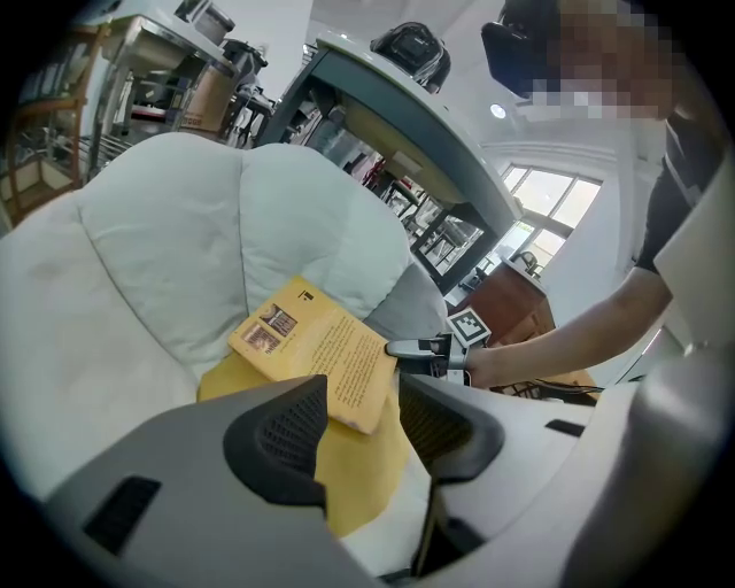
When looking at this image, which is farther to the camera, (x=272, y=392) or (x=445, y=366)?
(x=445, y=366)

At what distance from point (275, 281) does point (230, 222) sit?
123 millimetres

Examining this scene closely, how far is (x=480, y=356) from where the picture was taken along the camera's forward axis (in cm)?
25.7

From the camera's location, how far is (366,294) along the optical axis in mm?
404

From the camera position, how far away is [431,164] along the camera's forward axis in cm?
36.5

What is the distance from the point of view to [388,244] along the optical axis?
0.420 metres

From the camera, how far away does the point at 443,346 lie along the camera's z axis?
28.0cm

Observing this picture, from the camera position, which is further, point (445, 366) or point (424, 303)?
point (424, 303)

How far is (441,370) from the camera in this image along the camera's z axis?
0.891ft

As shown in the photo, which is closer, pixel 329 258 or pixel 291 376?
pixel 291 376

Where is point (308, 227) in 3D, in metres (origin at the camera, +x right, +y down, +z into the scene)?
(-0.106, -0.110, 0.299)

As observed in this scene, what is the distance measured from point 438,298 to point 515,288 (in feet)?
2.519

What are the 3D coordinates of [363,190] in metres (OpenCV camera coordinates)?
(-0.007, -0.238, 0.389)

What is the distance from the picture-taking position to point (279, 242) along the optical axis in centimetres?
27.2

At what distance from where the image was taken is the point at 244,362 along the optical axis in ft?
0.760

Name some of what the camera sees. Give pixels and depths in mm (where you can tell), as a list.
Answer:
- book [317, 351]: 238 mm
- yellow cushion [362, 471]
- white armchair [173, 241]

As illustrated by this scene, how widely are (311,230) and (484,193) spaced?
1.494ft

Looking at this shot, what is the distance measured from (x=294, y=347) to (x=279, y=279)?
13.0 cm
